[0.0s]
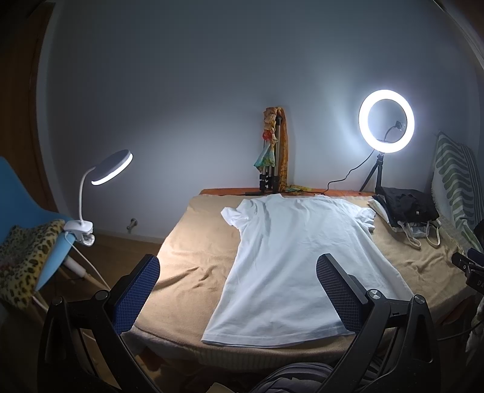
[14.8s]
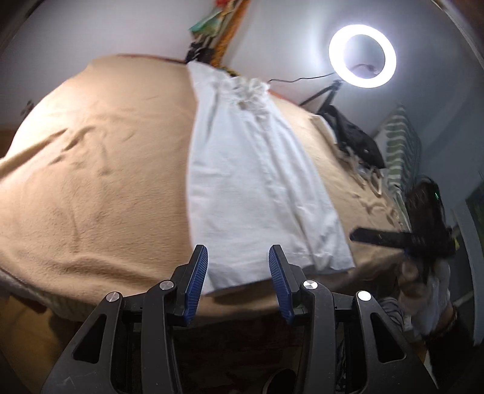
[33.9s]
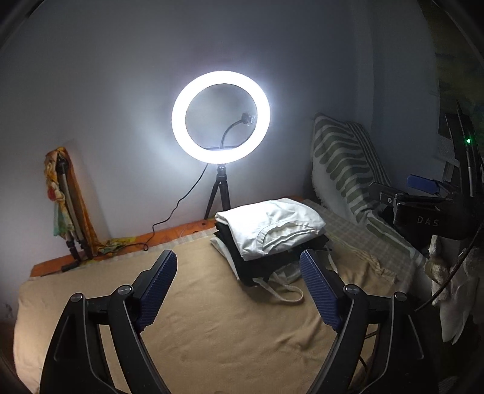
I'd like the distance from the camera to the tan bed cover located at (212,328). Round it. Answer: ~11 inches
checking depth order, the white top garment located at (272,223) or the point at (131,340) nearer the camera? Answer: The point at (131,340)
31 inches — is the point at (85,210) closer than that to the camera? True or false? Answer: True
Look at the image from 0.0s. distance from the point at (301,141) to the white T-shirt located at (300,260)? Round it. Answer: ~18 inches
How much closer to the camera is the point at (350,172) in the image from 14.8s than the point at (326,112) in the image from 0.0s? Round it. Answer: 6 inches
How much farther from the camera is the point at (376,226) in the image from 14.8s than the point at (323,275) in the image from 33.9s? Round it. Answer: 10 inches
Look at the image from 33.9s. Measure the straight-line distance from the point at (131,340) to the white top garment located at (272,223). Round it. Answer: ~16 inches
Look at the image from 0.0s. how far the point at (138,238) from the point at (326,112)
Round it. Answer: ~45 inches
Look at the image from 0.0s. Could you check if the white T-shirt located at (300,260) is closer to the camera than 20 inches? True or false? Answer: True
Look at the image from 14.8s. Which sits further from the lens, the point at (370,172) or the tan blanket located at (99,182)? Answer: The point at (370,172)
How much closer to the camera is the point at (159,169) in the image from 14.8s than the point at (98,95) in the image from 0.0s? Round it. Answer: 17 inches
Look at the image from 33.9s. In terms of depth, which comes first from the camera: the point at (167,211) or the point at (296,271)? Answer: The point at (296,271)
